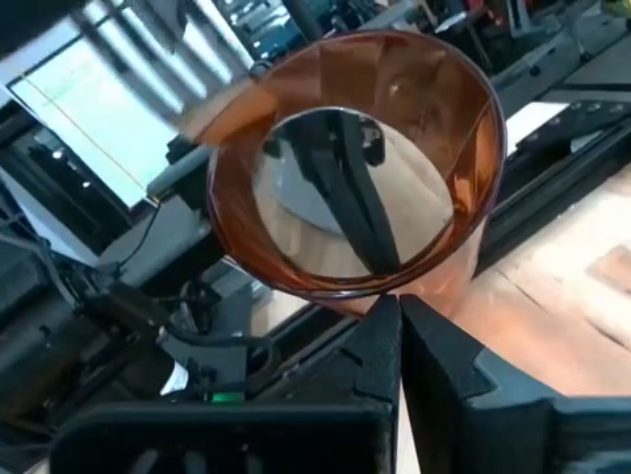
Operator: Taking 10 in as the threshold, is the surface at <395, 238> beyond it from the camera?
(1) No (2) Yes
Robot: 1
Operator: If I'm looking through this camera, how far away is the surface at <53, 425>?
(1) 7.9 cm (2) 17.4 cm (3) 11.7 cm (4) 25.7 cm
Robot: 4
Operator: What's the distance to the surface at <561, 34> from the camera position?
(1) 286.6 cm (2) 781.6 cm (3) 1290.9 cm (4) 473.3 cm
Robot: 1
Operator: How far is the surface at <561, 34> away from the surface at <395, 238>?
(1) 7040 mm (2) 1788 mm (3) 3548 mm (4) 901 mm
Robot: 3
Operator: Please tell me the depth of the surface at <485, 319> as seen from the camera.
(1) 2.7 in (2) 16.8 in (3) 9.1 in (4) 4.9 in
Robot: 3
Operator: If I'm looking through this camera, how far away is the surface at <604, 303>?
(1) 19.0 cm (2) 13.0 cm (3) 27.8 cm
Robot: 1
